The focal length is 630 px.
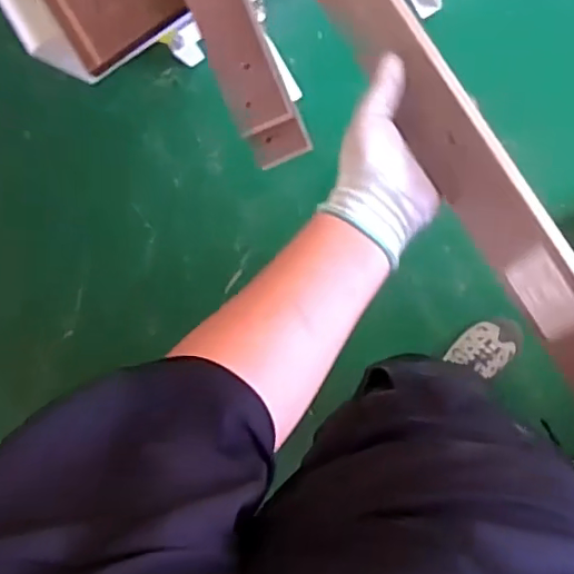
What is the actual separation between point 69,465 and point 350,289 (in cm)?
20.9

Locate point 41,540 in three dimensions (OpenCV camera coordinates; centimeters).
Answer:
(-8.0, 8.6, 22.5)

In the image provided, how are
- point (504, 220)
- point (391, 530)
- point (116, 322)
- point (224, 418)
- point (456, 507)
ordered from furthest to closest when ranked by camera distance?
point (116, 322) → point (504, 220) → point (224, 418) → point (456, 507) → point (391, 530)

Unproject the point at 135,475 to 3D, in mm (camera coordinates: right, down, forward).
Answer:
(-75, 97, 334)

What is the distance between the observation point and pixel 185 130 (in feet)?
4.810

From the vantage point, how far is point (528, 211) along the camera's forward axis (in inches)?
17.58

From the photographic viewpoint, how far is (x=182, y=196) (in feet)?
4.964

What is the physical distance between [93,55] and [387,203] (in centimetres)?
42.7

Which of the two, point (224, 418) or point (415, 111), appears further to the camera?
point (415, 111)

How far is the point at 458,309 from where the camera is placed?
141.9 cm

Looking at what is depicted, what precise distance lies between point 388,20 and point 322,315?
241mm

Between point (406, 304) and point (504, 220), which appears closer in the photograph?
point (504, 220)

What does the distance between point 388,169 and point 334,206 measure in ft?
0.167

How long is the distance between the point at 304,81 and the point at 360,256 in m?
1.050

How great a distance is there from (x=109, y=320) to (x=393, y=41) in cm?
127.1

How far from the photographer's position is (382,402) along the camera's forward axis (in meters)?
0.564

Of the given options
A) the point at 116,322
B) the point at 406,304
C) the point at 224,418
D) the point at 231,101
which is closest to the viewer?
the point at 224,418

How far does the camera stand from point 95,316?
1.642m

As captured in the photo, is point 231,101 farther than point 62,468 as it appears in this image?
Yes

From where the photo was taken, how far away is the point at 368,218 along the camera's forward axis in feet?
1.509

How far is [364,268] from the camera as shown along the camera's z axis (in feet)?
1.460

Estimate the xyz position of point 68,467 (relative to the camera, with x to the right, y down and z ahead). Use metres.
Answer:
(-0.102, 0.087, 0.319)

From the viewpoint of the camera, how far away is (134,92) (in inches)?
62.58
